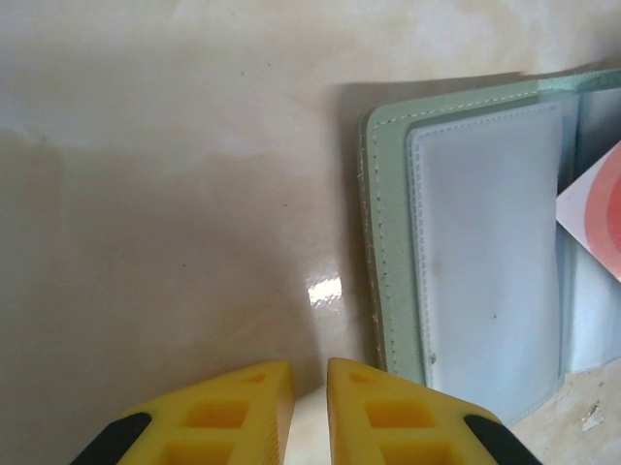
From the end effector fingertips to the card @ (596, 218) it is 3.6 inches.
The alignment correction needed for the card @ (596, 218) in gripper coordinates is 3.2 inches to the right and 1.1 inches up.
